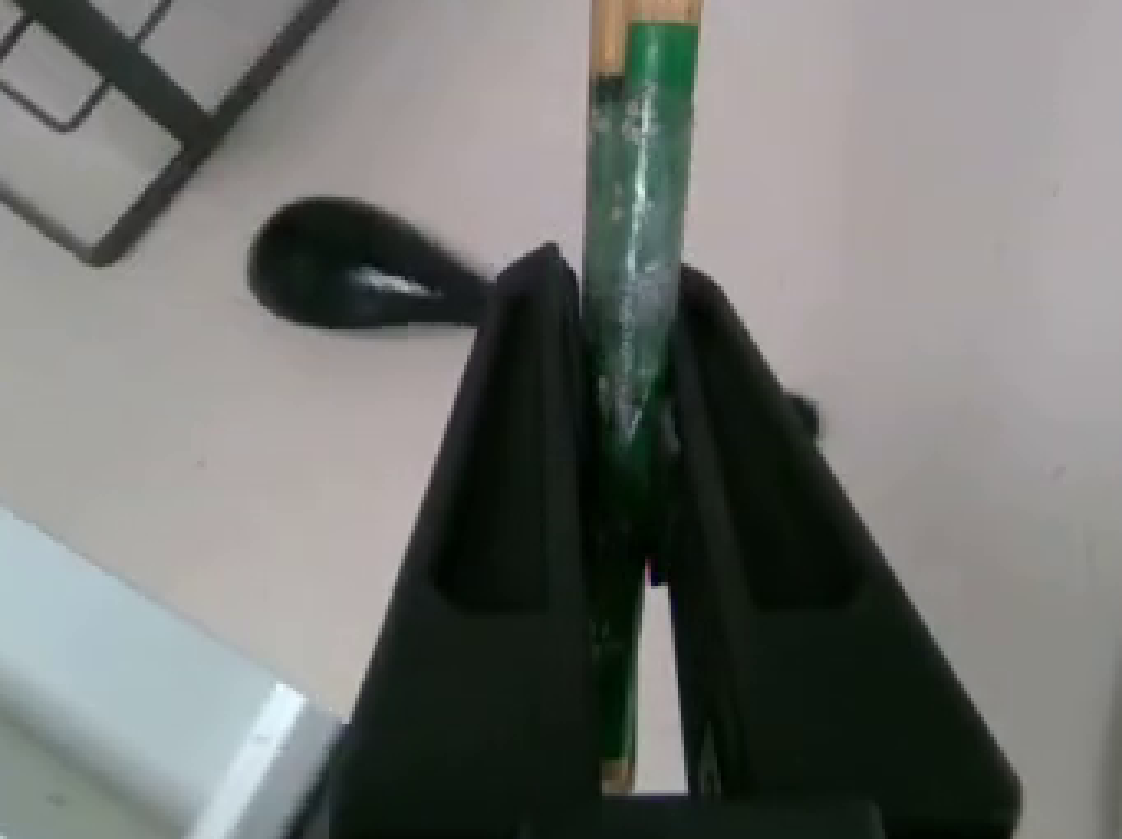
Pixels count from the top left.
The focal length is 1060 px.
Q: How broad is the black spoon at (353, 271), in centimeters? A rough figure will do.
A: The black spoon at (353, 271): about 3 cm.
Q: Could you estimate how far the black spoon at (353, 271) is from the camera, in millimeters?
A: Roughly 296 mm.
